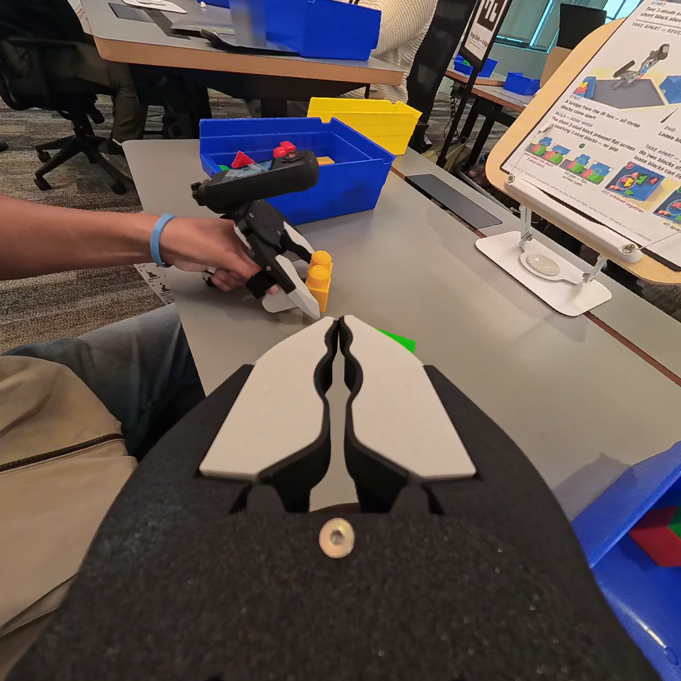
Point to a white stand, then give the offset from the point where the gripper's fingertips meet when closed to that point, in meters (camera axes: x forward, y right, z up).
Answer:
(545, 272), offset (0.385, 0.380, 0.115)

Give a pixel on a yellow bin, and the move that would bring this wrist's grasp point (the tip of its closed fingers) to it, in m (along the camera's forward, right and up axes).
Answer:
[363,120], offset (0.546, 0.055, 0.523)

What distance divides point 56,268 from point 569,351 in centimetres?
67.8

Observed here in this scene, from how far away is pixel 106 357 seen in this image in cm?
47.0

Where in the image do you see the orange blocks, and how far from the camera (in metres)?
(320,280), 0.357 metres

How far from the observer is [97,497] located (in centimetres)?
27.2

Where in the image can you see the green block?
[399,341]

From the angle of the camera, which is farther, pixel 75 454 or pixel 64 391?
pixel 64 391

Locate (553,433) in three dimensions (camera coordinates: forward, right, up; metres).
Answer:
(0.330, 0.245, -0.107)

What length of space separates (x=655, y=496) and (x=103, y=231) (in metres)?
0.531

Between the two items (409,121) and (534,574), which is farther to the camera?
(409,121)

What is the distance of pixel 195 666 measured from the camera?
37 mm

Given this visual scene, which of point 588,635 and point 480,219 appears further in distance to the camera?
point 480,219

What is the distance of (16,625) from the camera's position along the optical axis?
209mm

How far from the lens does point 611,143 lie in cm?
38.7

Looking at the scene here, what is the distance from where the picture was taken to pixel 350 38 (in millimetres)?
766

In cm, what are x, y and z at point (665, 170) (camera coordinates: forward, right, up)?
(35.3, 40.1, 21.0)

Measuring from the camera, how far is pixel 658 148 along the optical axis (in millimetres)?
357

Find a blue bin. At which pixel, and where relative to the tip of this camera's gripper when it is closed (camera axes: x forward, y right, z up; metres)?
[341, 188], offset (0.366, 0.001, 0.261)

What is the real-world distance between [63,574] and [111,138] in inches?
94.95

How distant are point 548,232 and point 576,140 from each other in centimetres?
173.9

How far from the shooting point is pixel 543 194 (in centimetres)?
42.2
